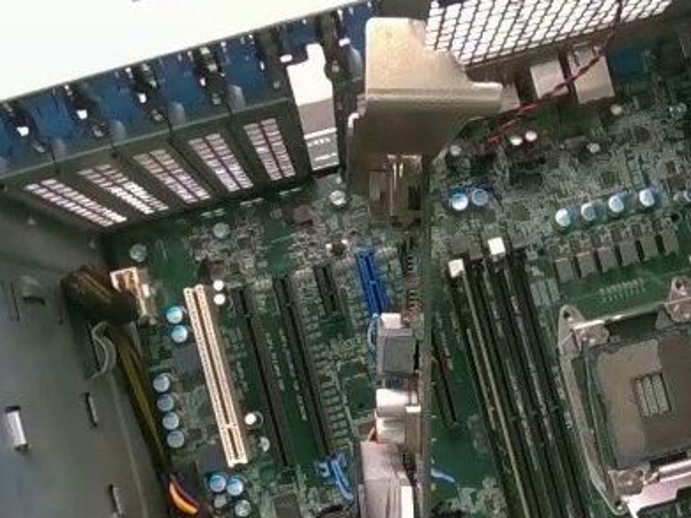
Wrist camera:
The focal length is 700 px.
Prompt: distance from camera to the spot at pixel (329, 156), in inches?
Response: 13 inches

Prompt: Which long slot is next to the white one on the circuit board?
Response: A long black slot is next to the white slot, on its right.

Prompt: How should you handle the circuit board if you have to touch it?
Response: Gently, by its edges, with static protection.

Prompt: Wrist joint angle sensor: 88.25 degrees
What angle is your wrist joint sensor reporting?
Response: 88.25 degrees

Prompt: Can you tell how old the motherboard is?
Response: No, I can't tell its age from this photo.

Prompt: From where the camera stands, is the spot at pixel (18, 248) or the green motherboard at pixel (292, 501) closer?
Response: The spot at pixel (18, 248)

